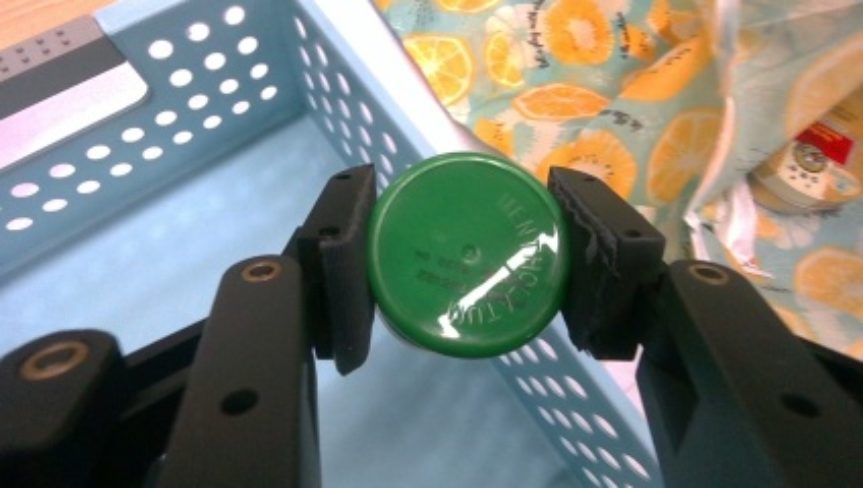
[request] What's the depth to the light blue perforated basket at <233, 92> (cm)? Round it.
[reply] The light blue perforated basket at <233, 92> sits about 20 cm away.
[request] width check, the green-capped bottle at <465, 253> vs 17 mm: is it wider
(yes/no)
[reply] Yes.
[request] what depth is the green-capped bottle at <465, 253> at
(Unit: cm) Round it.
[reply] 8 cm, roughly.
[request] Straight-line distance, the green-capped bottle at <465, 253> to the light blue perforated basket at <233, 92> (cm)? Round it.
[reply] Approximately 17 cm.
